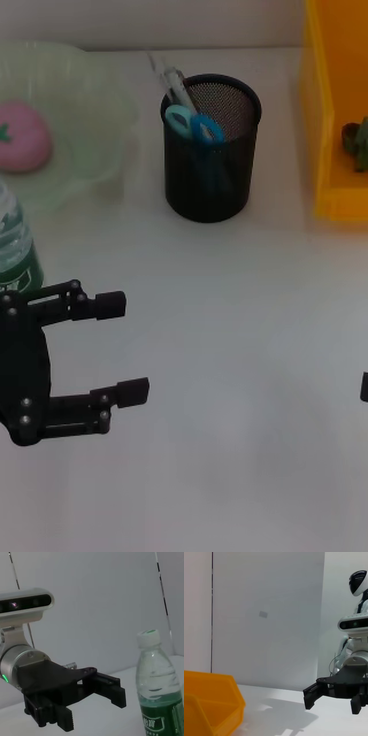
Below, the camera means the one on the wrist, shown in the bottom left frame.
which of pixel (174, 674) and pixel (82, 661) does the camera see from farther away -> pixel (82, 661)
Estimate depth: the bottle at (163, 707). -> 43.6 cm
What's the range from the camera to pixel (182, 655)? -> 94.5 cm
